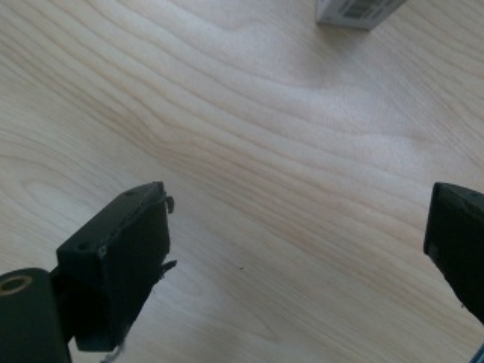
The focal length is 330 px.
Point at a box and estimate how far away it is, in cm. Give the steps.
Position in the image: (368, 17)
Edges: (316, 15), (387, 15)
Size in pixels = 387 - 316 = 71 px
Actual size ~ 3.1 cm
Distance from the camera = focal length * actual size / size in pixels = 330 * 3.1 / 71 = 14.4 cm
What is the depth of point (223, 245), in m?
0.17
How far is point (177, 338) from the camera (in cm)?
17.5
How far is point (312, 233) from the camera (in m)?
0.17
